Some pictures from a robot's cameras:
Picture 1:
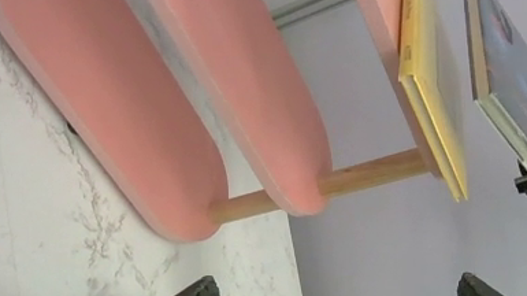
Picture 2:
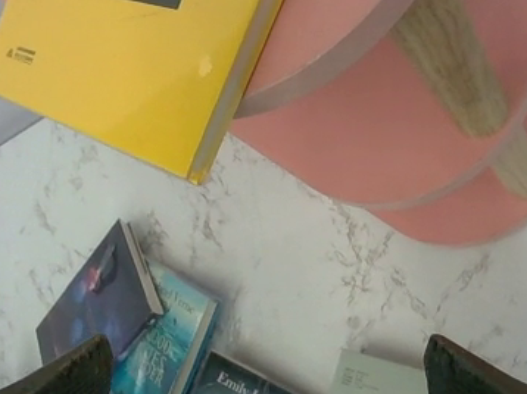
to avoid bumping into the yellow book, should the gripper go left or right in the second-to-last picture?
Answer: Left
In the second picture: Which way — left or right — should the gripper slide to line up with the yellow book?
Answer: Left
